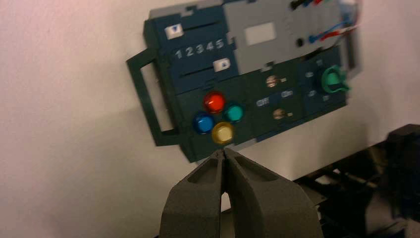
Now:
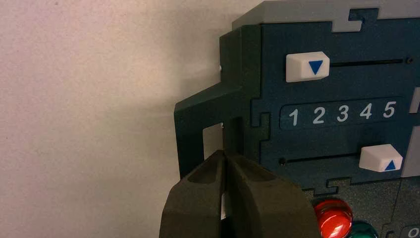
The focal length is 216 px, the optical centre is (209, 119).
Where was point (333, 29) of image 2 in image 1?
[181, 16]
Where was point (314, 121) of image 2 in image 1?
[188, 54]
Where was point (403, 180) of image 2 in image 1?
[243, 76]
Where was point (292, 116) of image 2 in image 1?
[177, 54]
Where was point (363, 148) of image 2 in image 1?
[213, 62]
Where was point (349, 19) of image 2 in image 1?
[187, 10]
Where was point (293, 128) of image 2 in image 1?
[180, 59]
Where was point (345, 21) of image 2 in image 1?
[185, 11]
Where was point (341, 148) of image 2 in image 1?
[205, 65]
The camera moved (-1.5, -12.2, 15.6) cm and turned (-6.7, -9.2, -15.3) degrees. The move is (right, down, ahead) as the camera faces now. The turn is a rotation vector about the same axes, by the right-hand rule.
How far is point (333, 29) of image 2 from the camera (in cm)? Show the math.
In image 1: (181, 16)
Lens distortion: small
With the camera's turn undone = (181, 16) rotated by (6.7, 9.2, 15.3) degrees = (248, -16)
Disparity in x = 248 - 333 = -85 px
Pixels from centre = 248 - 209 = 39 px
Depth = (focal length · move right - pixels from centre · move ahead) / disparity = (216 · (-1.5) - 39 · 15.6) / (-85) = (-324 - 608.4) / (-85) = -932.4 / (-85) = 11.0 cm
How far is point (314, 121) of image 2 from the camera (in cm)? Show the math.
In image 1: (188, 54)
Lens distortion: small
With the camera's turn undone = (188, 54) rotated by (6.7, 9.2, 15.3) degrees = (244, 27)
Disparity in y = 27 - 121 = -94 px
Pixels from centre = 27 - 119 = -92 px
Depth = (focal length · move down - pixels from centre · move ahead) / disparity = (216 · (-12.2) - (-92) · 15.6) / (-94) = (-2635.2 - (-1435.2)) / (-94) = -1200 / (-94) = 12.8 cm
